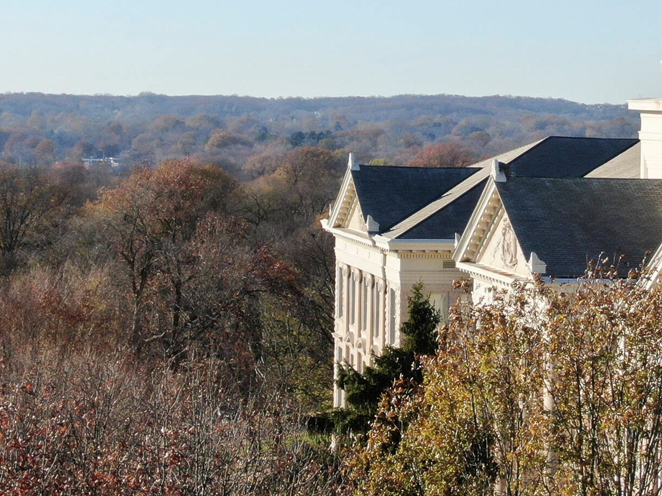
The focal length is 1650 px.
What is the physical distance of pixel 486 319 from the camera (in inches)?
928

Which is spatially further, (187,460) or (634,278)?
(634,278)

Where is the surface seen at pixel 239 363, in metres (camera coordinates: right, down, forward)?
(-3.79, 4.82, 70.06)

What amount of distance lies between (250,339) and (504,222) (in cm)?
3870

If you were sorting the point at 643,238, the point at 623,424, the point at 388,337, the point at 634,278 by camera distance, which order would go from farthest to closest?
the point at 388,337 > the point at 643,238 > the point at 634,278 > the point at 623,424

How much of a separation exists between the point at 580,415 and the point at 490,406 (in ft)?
6.91

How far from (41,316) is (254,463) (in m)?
35.4

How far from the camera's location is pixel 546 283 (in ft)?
92.5

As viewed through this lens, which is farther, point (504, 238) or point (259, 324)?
point (259, 324)

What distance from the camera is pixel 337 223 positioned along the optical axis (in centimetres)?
5650

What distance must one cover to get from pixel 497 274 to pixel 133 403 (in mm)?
8712

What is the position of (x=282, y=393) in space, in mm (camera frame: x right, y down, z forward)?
(-1592, 4856, 55791)

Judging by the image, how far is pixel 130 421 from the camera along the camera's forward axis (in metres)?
32.7

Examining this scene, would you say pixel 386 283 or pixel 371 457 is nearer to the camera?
pixel 371 457

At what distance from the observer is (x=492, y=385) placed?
2326 centimetres

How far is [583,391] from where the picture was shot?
71.4 ft

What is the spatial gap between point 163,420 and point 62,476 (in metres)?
9.47

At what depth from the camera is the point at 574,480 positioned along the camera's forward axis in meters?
21.4

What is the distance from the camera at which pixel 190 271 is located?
72.6m

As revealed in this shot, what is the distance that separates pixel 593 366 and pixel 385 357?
17.8m

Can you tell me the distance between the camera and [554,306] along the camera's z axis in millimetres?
22382

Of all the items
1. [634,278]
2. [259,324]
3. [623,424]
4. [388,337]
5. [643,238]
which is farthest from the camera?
[259,324]

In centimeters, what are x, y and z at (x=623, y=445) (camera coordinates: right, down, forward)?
(386, 261, 2170)
